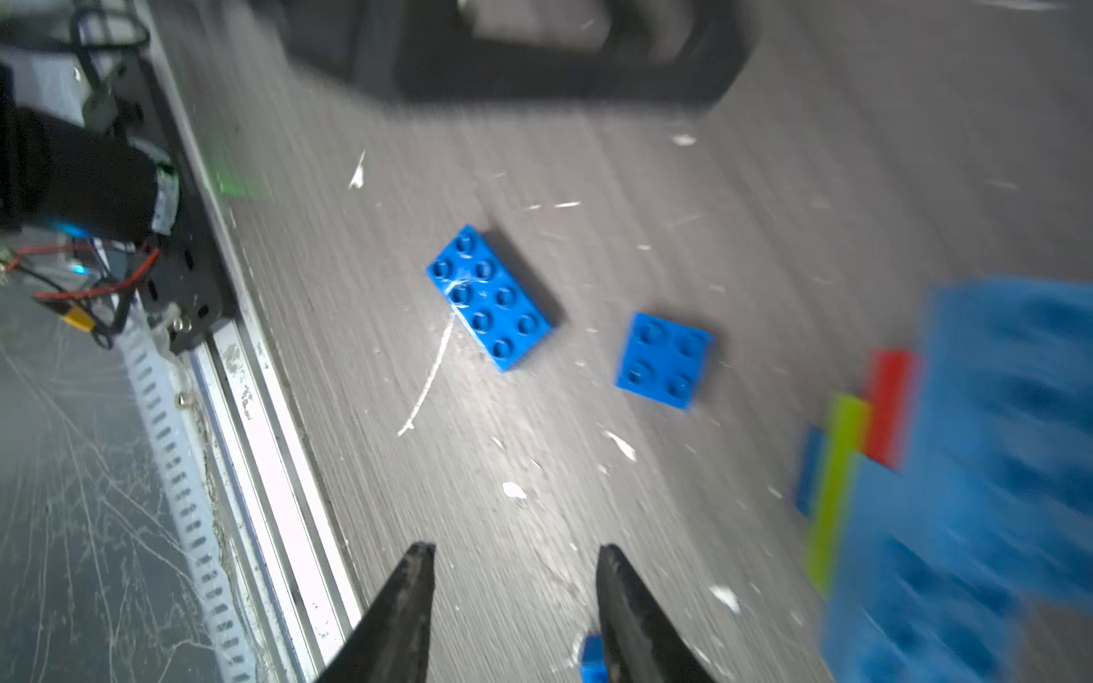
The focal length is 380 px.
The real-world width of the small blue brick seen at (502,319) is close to 3.2cm.
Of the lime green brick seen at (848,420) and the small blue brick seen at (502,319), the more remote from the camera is the small blue brick.
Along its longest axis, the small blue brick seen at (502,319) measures 6.2cm.
